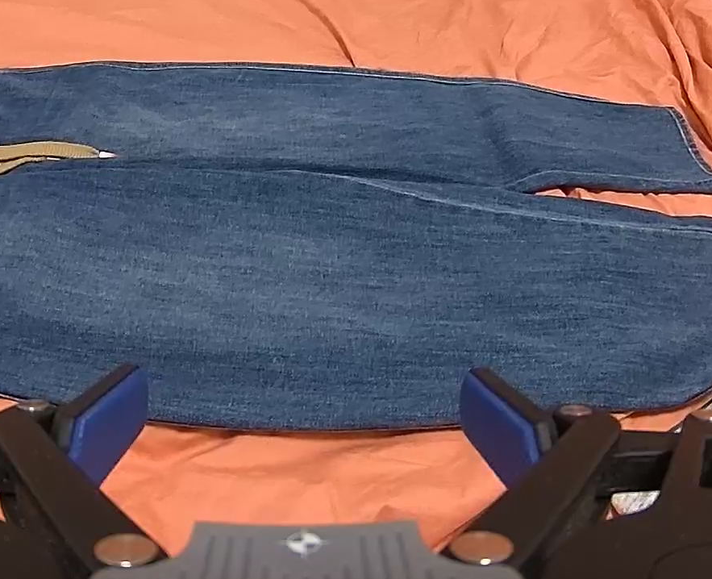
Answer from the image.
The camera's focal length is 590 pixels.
point x=422, y=426 vs point x=698, y=135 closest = Point x=422, y=426.
point x=501, y=140 or point x=56, y=389 farther away = Point x=501, y=140.
extra camera distance point x=193, y=337 compared to point x=705, y=562 = 0.316 metres.
point x=303, y=492 range from camera = 0.316 metres.
3D distance between point x=56, y=389 and point x=193, y=337 = 0.094 metres.
